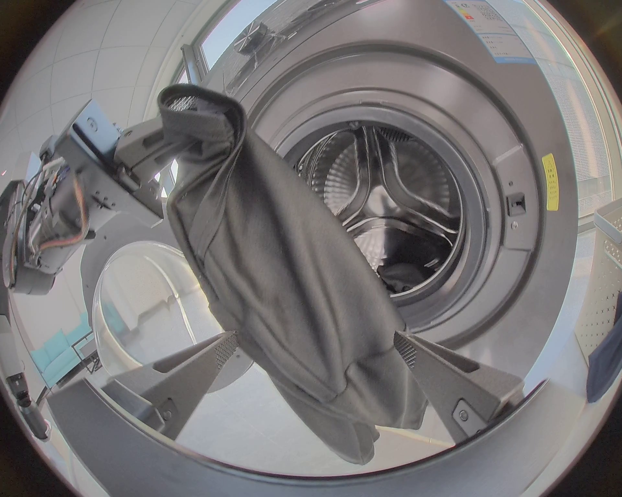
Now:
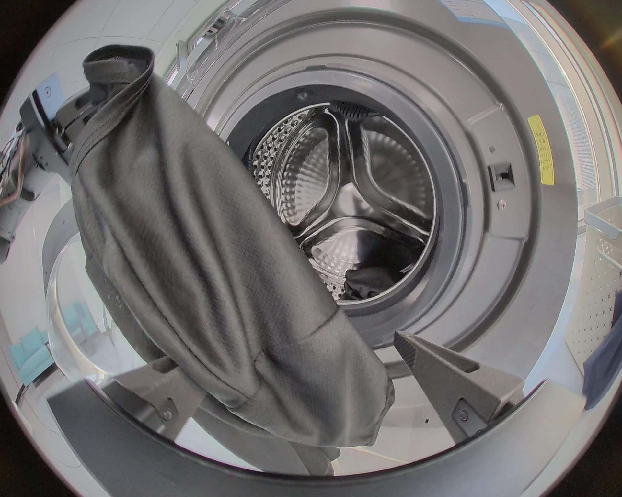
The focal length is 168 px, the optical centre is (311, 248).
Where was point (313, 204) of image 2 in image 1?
[343, 204]
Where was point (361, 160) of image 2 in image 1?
[389, 165]
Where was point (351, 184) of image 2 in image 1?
[380, 186]
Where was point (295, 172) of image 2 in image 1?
[324, 173]
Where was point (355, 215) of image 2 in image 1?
[384, 215]
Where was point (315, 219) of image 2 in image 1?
[346, 218]
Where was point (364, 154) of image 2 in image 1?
[392, 160]
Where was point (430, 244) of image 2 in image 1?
[456, 249]
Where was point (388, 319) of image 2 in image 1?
[424, 309]
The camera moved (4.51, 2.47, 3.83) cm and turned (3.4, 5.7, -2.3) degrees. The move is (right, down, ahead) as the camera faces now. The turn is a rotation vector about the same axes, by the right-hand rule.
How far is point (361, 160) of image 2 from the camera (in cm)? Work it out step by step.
Match in image 1: (389, 165)
Lens distortion: too large to triangulate
Estimated depth ≈ 36.7 cm
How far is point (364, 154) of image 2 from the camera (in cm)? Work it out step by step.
Match in image 1: (392, 160)
Lens distortion: too large to triangulate
Estimated depth ≈ 36.3 cm
